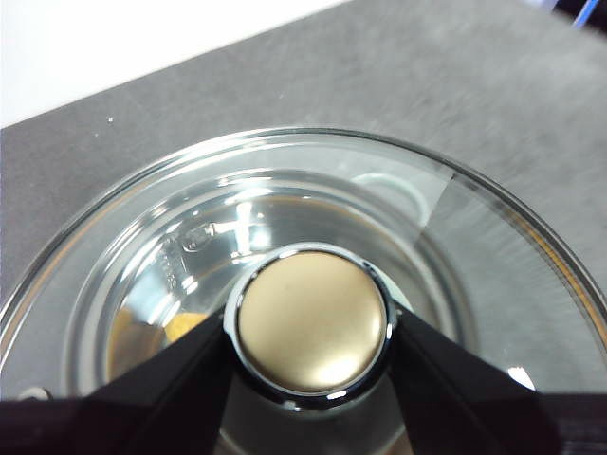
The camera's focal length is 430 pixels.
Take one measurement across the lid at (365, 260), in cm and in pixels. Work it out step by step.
Real span ≈ 20.2 cm
Endpoints: (33, 265), (574, 258)
Span in pixels = √((574 − 33)² + (265 − 258)²) = 541 px
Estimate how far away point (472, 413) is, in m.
0.07
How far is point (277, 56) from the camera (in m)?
0.63
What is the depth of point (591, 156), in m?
0.55
